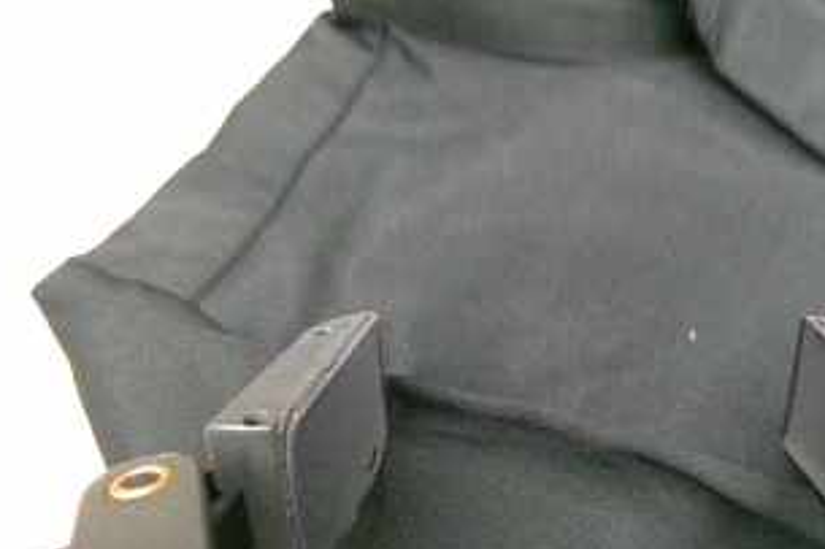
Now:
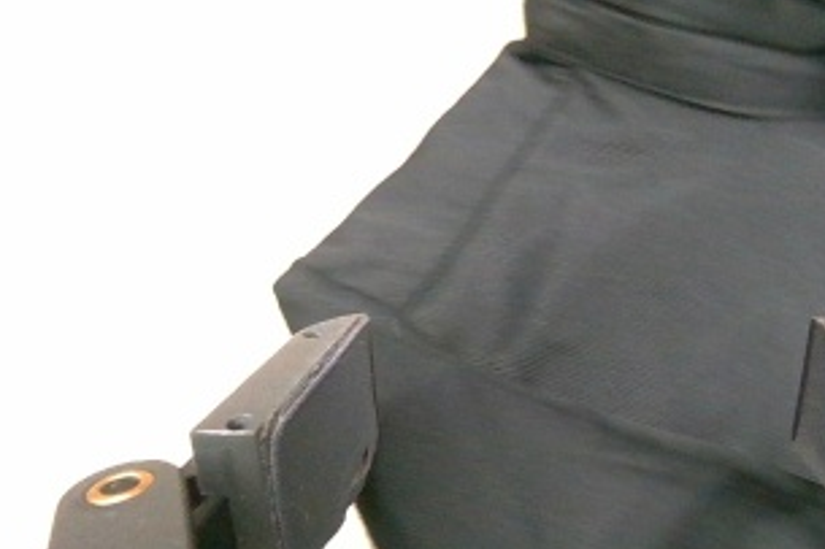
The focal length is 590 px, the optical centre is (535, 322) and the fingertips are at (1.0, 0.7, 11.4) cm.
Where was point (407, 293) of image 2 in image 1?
[198, 281]
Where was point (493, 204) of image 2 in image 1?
[301, 179]
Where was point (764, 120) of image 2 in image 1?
[584, 64]
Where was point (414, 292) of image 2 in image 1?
[206, 280]
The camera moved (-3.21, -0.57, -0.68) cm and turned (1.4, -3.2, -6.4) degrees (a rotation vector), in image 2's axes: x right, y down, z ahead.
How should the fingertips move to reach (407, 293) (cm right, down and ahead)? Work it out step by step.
Match in image 1: (198, 281)
Lens distortion: small
Without the rotation = (198, 281) rotated by (-1.4, 3.2, 6.4) degrees = (247, 262)
Disparity in x = 247 − 407 = -160 px
Pixels from centre = 247 − 535 = -288 px
Depth = (focal length × move right − pixels from centre × move ahead) ÷ disparity = (590 × (-3.21) − (-288) × (-0.68)) ÷ (-160) = (-1893.9 − 195.84) ÷ (-160) = -2089.74 ÷ (-160) = 13.1 cm
Right of the camera = (x − centre x) × depth ÷ focal length = (407 − 535) × 13.1 ÷ 590 = -2.8 cm
Down from the camera = (y − centre y) × depth ÷ focal length = (293 − 322) × 13.1 ÷ 590 = -0.6 cm
From the fingertips = (right, down, depth) − fingertips = (-2.8, -0.6, 13.1) − (1.0, 0.7, 11.4) = (-3.8, -1.3, 1.7) cm
Would closing now pinch that exact spot? no
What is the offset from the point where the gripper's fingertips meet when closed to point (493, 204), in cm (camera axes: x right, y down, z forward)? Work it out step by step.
Match in image 1: (301, 179)
Lens distortion: small
Without the rotation = (301, 179) rotated by (-1.4, 3.2, 6.4) degrees = (356, 174)
Disparity in x = 356 − 493 = -137 px
Pixels from centre = 356 − 535 = -179 px
Depth = (focal length × move right − pixels from centre × move ahead) ÷ disparity = (590 × (-3.21) − (-179) × (-0.68)) ÷ (-137) = (-1893.9 − 121.72) ÷ (-137) = -2015.62 ÷ (-137) = 14.7 cm
Right of the camera = (x − centre x) × depth ÷ focal length = (493 − 535) × 14.7 ÷ 590 = -1.0 cm
Down from the camera = (y − centre y) × depth ÷ focal length = (204 − 322) × 14.7 ÷ 590 = -2.9 cm
From the fingertips = (right, down, depth) − fingertips = (-1.0, -2.9, 14.7) − (1.0, 0.7, 11.4) = (-2.0, -3.6, 3.3) cm
Would closing now pinch that exact spot? no
